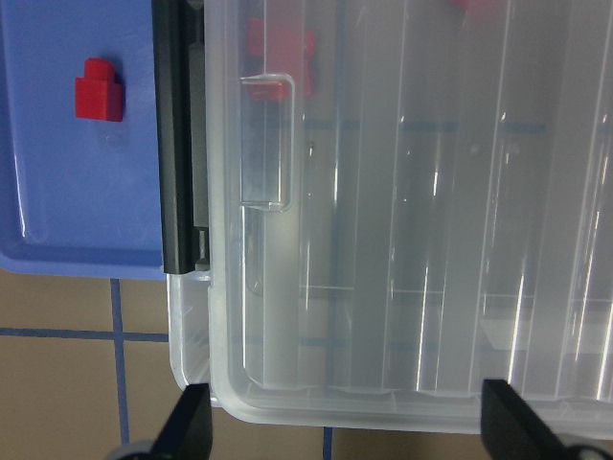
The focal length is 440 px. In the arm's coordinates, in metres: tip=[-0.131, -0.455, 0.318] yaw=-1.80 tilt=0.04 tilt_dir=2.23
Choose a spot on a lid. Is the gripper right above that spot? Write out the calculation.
Lid: at (79, 182)
Spot straight below the gripper: (330, 243)
Gap right in the image ≈ -0.259 m
Gap up in the image ≈ 0.071 m
Image right, in the arm's axes = (cos(yaw), sin(yaw)) = (cos(-1.80), sin(-1.80)) = (-0.227, -0.974)
Image up, in the arm's axes = (-sin(yaw), cos(yaw)) = (0.974, -0.227)
Move = gap right × image right + gap up × image up = -0.259 × (-0.227, -0.974) + 0.071 × (0.974, -0.227) = (0.128, 0.236) m
Target = tip + move = (-0.131, -0.455) + (0.128, 0.236) = (-0.003, -0.219) m
Distance to move = √(0.128² + 0.236²) = 0.268 m
Lined up (within 0.02 m)? 0.268 ≥ 0.02, so no
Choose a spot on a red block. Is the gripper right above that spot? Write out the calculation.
Red block: at (99, 96)
Spot straight below the gripper: (330, 243)
Gap right in the image ≈ -0.214 m
Gap up in the image ≈ 0.151 m
Image right, in the arm's axes = (cos(yaw), sin(yaw)) = (cos(-1.80), sin(-1.80)) = (-0.227, -0.974)
Image up, in the arm's axes = (-sin(yaw), cos(yaw)) = (0.974, -0.227)
Move = gap right × image right + gap up × image up = -0.214 × (-0.227, -0.974) + 0.151 × (0.974, -0.227) = (0.196, 0.174) m
Target = tip + move = (-0.131, -0.455) + (0.196, 0.174) = (0.065, -0.281) m
Distance to move = √(0.196² + 0.174²) = 0.262 m
Lined up (within 0.02 m)? 0.262 ≥ 0.02, so no
